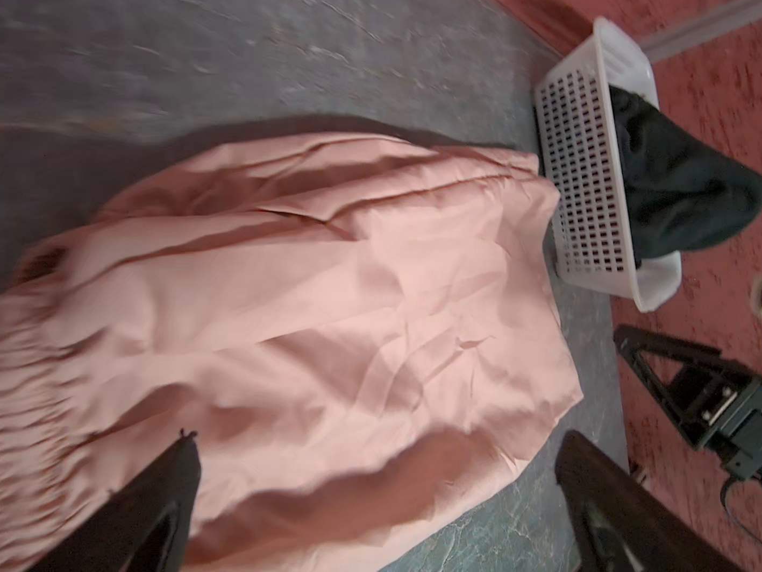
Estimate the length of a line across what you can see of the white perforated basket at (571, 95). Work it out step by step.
Actual size: about 30.4 cm
Opposite edges: (586, 41), (623, 296)
Apparent size = sqrt((623 - 586)^2 + (296 - 41)^2) = 258 px
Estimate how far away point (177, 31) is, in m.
0.225
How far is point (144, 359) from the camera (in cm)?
15.5
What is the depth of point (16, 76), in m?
0.175
